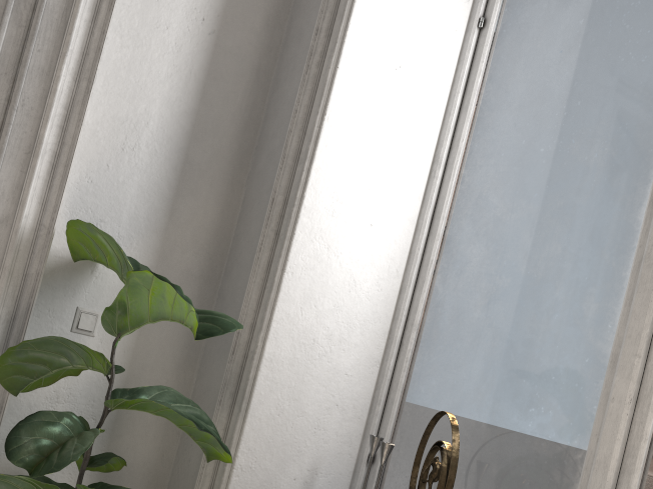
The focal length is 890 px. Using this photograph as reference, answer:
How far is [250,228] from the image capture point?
2911 mm

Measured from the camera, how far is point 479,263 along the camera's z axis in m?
2.78

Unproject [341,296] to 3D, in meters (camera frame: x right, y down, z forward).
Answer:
(0.05, 0.17, 2.82)

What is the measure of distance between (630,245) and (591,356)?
0.31 m

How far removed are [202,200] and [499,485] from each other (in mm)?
1287

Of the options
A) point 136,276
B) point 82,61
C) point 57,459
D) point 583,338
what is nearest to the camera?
point 57,459

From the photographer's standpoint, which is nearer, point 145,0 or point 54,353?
point 54,353

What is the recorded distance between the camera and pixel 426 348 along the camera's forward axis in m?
2.86

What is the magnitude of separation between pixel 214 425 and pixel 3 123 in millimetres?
1094

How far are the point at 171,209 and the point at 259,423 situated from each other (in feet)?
2.45

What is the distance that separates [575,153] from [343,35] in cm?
78

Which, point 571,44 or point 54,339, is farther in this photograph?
point 571,44

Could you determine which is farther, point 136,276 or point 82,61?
point 82,61

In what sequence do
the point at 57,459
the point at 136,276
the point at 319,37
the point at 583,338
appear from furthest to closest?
1. the point at 319,37
2. the point at 583,338
3. the point at 136,276
4. the point at 57,459

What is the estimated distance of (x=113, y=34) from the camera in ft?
8.91

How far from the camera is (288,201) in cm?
276

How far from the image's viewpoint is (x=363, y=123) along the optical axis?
283cm

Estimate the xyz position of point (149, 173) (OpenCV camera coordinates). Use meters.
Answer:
(-0.56, -0.23, 2.81)

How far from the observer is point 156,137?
282 cm

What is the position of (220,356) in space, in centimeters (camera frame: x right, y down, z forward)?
(-34, 36, 285)

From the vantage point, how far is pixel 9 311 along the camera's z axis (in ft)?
8.40

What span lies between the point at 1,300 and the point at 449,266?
139 cm

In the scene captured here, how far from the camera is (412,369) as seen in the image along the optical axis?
113 inches
